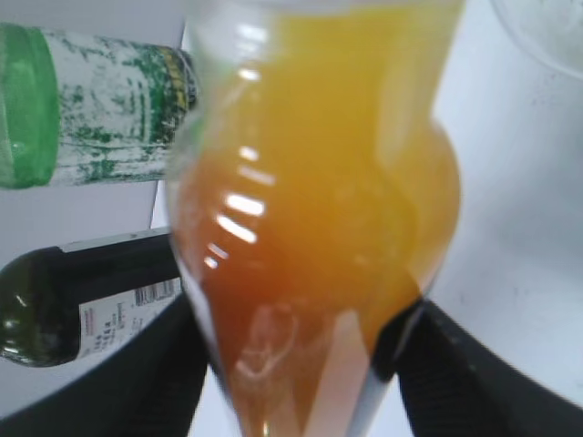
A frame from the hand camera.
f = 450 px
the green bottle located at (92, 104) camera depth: 0.158 m
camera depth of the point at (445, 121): 0.211 m
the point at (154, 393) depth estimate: 0.080 m
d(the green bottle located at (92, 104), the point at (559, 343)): 0.203 m
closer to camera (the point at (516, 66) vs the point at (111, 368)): The point at (111, 368)
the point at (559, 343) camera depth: 0.184 m
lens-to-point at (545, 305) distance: 0.187 m
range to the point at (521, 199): 0.190 m
